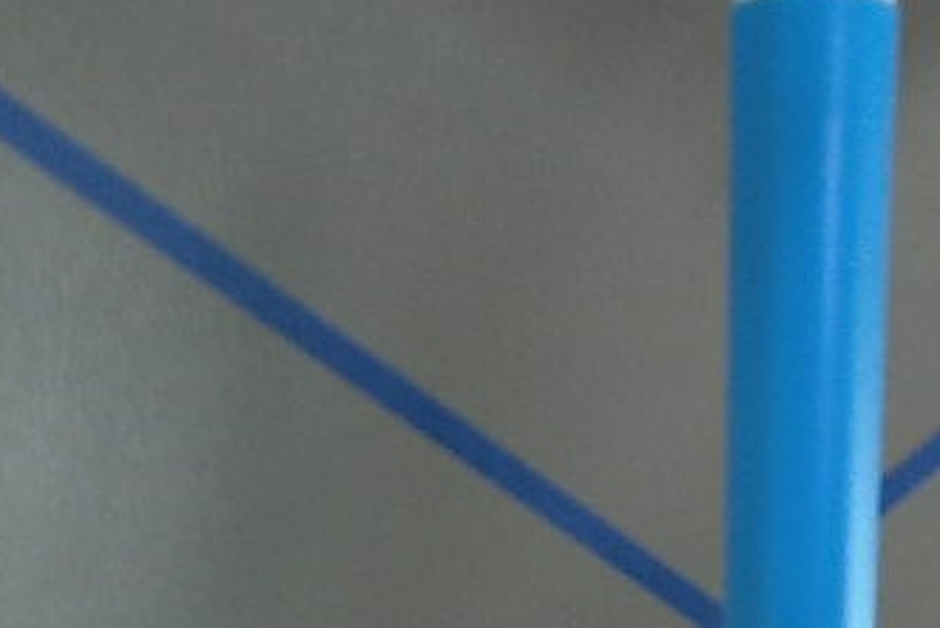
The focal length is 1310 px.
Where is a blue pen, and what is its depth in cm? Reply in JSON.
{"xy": [816, 18], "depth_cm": 10.9}
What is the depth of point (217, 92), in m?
0.28
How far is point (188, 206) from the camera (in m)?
0.29
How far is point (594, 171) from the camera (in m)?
0.30
